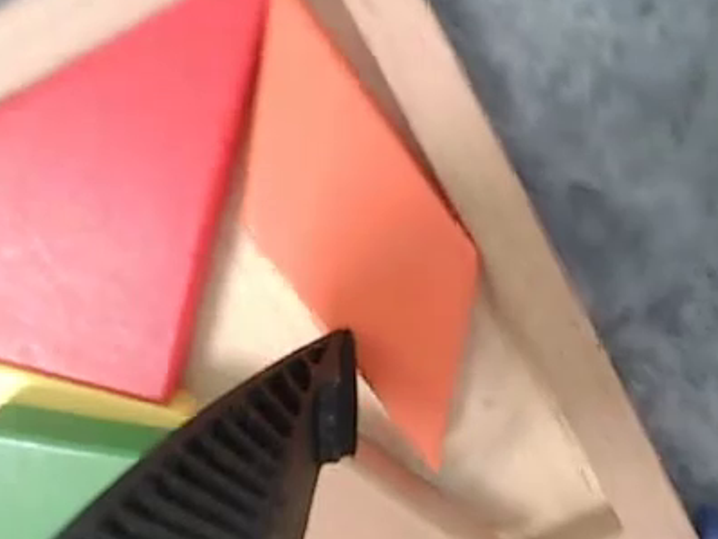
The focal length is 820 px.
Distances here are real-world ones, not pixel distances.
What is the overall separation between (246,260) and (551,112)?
0.052 m

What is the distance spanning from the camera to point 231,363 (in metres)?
0.137

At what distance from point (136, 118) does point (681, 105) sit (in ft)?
0.262

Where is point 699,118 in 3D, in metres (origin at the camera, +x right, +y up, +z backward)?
(0.051, 0.023, -0.120)

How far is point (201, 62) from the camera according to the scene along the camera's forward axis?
115 millimetres

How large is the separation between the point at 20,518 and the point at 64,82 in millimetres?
66

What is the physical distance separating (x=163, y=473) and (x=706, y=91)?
3.61 inches

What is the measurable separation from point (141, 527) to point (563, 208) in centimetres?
7.5

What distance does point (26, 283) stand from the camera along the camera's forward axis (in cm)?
12.6

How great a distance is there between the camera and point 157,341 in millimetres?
128

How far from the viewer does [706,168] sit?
0.402 feet

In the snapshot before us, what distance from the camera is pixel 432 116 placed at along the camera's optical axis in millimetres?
116

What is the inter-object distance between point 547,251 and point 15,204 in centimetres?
7.9

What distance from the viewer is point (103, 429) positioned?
13.0cm

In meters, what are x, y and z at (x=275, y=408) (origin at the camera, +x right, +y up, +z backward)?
(-0.011, -0.018, -0.108)

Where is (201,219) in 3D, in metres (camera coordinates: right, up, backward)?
(-0.023, 0.008, -0.122)

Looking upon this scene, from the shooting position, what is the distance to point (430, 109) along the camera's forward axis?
11.5 cm

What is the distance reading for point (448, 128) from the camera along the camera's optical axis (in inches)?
4.57
